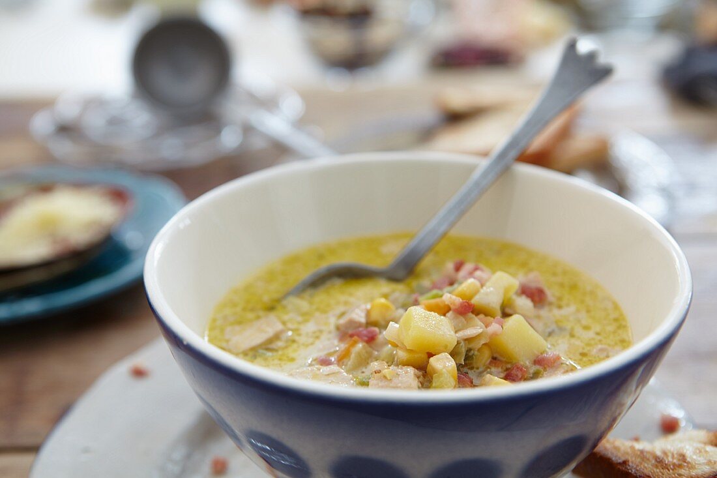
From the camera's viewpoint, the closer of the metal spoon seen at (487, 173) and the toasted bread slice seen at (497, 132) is the metal spoon.
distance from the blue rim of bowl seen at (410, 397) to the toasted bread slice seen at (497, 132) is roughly 33.2 centimetres
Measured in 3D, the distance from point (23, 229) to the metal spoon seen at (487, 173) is 19.7 centimetres.
